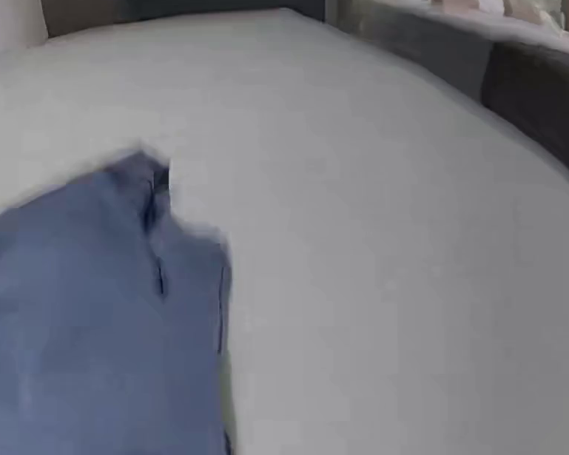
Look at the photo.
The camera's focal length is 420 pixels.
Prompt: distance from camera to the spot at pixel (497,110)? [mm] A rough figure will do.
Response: around 1576 millimetres

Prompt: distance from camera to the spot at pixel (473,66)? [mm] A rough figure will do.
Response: around 1678 millimetres

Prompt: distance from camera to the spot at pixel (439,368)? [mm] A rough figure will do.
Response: around 208 millimetres

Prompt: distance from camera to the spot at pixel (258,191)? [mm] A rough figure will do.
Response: around 327 millimetres

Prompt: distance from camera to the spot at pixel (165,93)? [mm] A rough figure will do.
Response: around 531 millimetres

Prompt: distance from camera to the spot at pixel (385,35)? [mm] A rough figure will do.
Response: around 2370 millimetres

